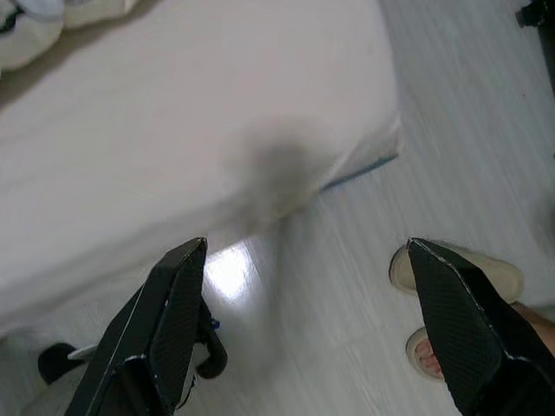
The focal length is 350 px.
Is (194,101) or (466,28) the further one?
(466,28)

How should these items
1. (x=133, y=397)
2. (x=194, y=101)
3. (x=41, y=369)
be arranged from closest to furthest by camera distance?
(x=133, y=397), (x=194, y=101), (x=41, y=369)

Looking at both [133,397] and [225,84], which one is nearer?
[133,397]

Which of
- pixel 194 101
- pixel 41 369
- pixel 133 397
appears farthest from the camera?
pixel 41 369

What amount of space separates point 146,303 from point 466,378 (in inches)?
2.92

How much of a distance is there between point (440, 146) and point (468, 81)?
6.14 inches

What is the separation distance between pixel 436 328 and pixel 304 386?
62.6 centimetres

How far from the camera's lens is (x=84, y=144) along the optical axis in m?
0.284

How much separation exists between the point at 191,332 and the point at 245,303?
0.572 meters

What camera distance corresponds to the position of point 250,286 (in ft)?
2.117

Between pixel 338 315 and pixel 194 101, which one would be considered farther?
pixel 338 315

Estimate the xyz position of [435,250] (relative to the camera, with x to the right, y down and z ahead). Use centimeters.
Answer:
(4.6, 1.4, 10.2)

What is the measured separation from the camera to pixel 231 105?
302 millimetres

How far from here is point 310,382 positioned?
0.644m

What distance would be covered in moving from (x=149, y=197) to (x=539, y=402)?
27.9 cm

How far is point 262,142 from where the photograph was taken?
30.5cm

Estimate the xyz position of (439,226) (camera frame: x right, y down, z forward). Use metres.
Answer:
(0.314, 0.046, 0.682)

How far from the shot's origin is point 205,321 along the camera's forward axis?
0.623 m

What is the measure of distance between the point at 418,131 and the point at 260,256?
39.5cm

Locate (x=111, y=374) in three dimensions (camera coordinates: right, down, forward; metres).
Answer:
(-0.030, 0.031, 0.063)

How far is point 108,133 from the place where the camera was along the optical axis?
28.7cm

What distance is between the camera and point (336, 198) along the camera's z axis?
668mm

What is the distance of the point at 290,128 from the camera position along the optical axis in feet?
1.013
